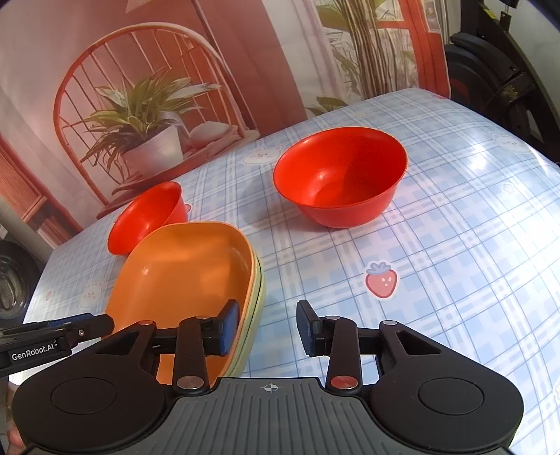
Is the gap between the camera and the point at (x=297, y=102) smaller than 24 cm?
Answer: no
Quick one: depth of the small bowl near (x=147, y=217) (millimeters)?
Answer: 330 mm
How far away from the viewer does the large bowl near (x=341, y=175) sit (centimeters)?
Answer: 26.1 cm
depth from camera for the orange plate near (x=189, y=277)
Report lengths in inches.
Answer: 8.9 in
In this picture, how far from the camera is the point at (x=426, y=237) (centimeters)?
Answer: 18.7 cm
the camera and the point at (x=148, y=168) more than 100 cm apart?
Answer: no
